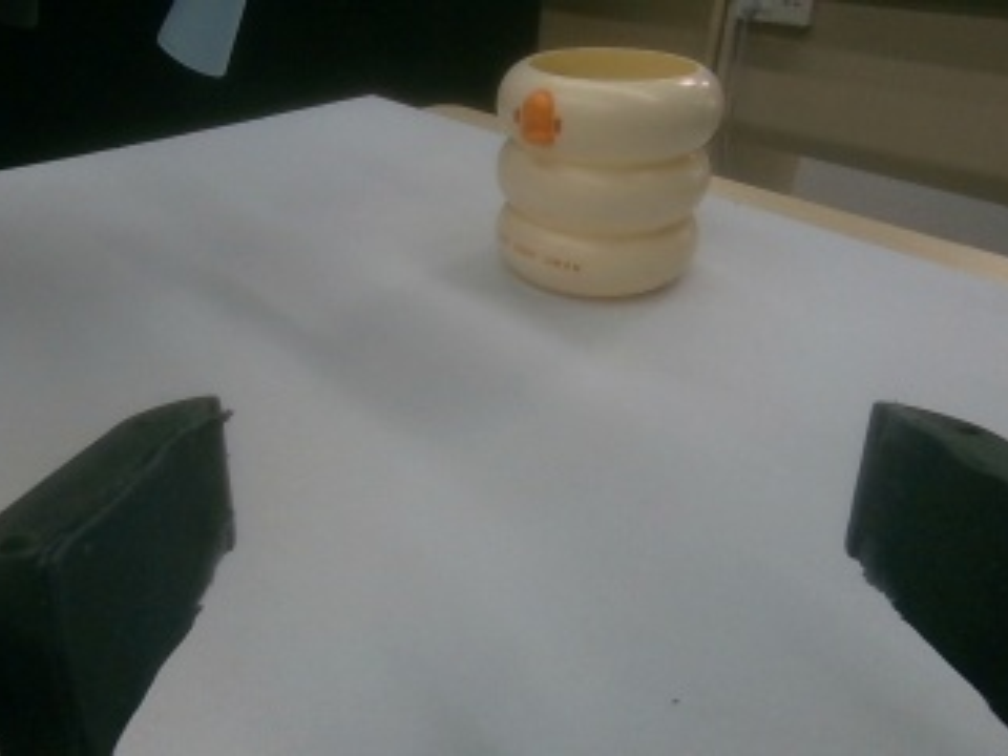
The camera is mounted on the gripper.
Q: Before the grasp: does the cup seen at (606,108) fit within a 20 centimeters grip aperture? (yes/no)
A: yes
